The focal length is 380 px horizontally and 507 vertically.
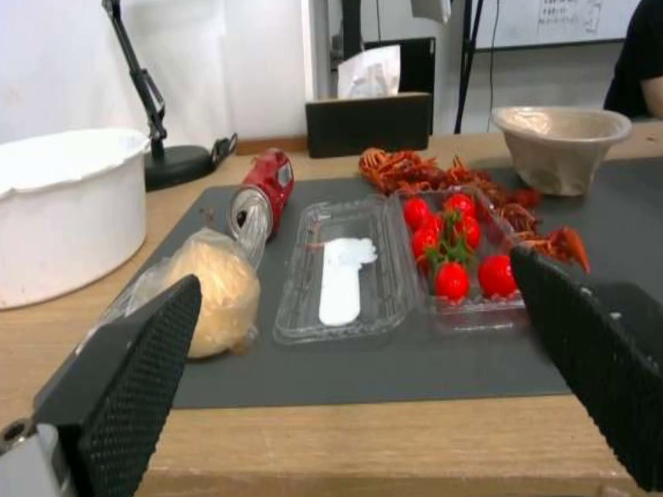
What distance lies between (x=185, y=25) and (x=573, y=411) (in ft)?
2.644

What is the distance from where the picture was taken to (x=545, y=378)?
0.809 feet

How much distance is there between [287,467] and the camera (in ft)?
0.686

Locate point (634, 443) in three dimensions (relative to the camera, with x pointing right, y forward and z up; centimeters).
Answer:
(6.1, 7.9, -2.9)

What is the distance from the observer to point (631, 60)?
1.632 metres

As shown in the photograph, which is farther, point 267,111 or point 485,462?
point 267,111

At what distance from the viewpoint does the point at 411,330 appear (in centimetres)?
28.5

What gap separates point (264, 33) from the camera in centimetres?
72.0

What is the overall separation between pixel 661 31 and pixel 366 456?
198.2 cm

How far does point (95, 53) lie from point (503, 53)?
9.063ft

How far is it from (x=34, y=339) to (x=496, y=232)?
41.5 centimetres

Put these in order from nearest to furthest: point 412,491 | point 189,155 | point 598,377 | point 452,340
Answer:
point 598,377, point 412,491, point 452,340, point 189,155

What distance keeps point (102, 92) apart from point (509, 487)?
91.4 centimetres

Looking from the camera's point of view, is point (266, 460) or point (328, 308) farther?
point (328, 308)

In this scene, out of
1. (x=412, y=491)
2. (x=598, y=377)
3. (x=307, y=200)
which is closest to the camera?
(x=598, y=377)

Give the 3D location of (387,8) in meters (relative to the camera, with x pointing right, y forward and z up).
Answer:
(0.380, 2.598, 1.228)

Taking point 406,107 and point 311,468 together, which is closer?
point 311,468

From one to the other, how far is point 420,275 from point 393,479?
0.553ft

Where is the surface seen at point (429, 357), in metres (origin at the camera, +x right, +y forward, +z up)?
(0.068, 0.270, -0.057)

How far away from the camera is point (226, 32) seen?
0.720 m

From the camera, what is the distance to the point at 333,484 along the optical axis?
0.671 feet

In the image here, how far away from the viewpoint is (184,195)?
1.953ft

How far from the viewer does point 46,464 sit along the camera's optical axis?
61 millimetres
